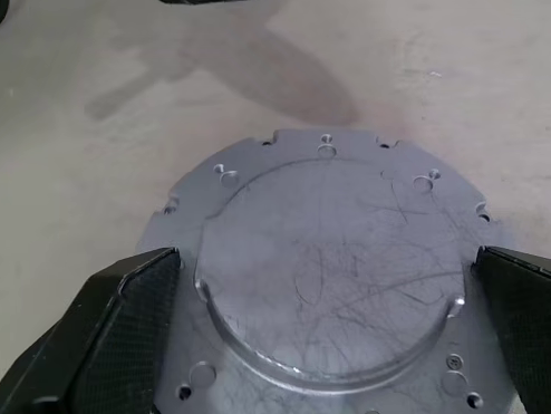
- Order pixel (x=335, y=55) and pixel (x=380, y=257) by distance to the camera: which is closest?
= pixel (x=380, y=257)
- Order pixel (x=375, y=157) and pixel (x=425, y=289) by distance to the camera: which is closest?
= pixel (x=425, y=289)
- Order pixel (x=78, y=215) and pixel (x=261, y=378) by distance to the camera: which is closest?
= pixel (x=261, y=378)
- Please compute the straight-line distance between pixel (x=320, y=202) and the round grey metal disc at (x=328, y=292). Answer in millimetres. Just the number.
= 23
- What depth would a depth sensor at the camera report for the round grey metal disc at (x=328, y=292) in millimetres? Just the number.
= 91
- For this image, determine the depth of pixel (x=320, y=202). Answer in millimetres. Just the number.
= 105
